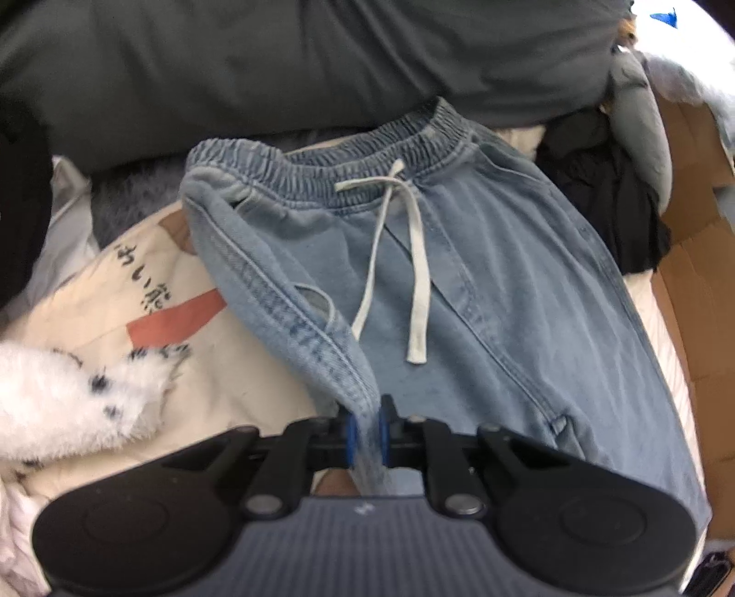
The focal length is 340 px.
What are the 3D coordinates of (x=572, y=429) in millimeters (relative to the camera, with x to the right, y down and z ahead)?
(199, 107, 264)

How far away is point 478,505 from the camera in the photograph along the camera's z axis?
0.184ft

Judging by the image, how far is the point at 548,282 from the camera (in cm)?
33.6

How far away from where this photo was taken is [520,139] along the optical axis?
0.383 meters

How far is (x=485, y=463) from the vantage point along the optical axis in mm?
81

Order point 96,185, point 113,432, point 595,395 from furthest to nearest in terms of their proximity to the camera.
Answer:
1. point 595,395
2. point 96,185
3. point 113,432

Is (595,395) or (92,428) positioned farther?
(595,395)

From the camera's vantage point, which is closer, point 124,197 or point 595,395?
point 124,197

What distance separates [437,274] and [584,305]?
0.209 meters

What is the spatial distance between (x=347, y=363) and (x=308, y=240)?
17.2cm

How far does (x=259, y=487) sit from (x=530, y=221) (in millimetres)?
392

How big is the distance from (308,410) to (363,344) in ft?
0.225

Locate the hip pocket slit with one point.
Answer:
(316, 298)

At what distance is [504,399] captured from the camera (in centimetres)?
26.9

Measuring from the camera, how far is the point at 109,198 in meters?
0.253

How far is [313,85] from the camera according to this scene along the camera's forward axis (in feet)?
0.863

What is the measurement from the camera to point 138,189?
0.264 meters

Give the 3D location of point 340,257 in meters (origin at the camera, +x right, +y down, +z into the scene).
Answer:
(-0.018, -0.049, 0.281)
